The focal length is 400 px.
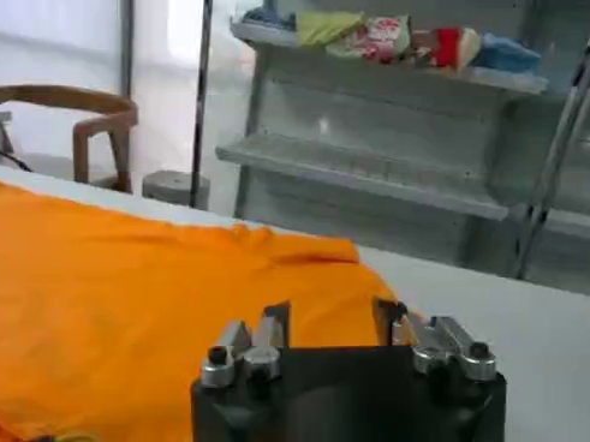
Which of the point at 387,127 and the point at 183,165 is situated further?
the point at 183,165

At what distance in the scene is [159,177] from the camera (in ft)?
5.620

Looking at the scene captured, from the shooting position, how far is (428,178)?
51.72 inches

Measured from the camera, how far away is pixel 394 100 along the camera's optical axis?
143.2 centimetres

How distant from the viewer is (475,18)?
1324mm

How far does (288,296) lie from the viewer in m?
0.382

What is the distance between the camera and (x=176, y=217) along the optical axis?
1.735 feet

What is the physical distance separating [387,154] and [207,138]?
67.8 cm

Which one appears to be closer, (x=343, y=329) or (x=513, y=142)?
(x=343, y=329)

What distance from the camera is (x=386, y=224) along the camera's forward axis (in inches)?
60.88

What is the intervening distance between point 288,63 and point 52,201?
1169 mm

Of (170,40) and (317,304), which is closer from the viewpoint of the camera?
(317,304)

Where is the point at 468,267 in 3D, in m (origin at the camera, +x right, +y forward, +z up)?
(0.657, 1.459, -0.175)

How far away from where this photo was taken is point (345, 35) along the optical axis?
1.077 meters

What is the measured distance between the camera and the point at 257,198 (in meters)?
1.654

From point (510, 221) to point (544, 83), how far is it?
0.393 metres

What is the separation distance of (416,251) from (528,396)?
1.295 metres

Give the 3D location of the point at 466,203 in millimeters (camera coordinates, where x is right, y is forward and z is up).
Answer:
(505, 1132, 51)

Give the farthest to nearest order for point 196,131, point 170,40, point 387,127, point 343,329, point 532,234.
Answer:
1. point 170,40
2. point 387,127
3. point 196,131
4. point 532,234
5. point 343,329

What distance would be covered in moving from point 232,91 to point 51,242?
3.290ft

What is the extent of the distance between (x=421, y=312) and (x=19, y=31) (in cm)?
235.3

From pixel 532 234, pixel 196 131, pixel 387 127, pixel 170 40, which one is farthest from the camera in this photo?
pixel 170 40

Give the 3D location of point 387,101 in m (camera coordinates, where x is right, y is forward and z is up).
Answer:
(0.340, 1.440, 0.436)
